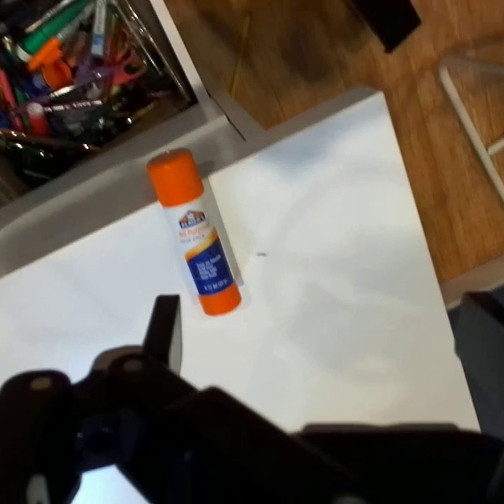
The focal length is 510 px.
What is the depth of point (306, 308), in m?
0.363
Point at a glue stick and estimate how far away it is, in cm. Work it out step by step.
Position in the image: (177, 183)
Opposite edges: (166, 152), (225, 312)
Apparent span = sqrt((225 - 166)^2 + (312 - 152)^2) = 171 px
Real span ≈ 10.5 cm
Depth = focal length * real span / apparent span = 510 * 10.5 / 171 = 31.3 cm
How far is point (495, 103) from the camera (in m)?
1.122
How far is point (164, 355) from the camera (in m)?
0.124
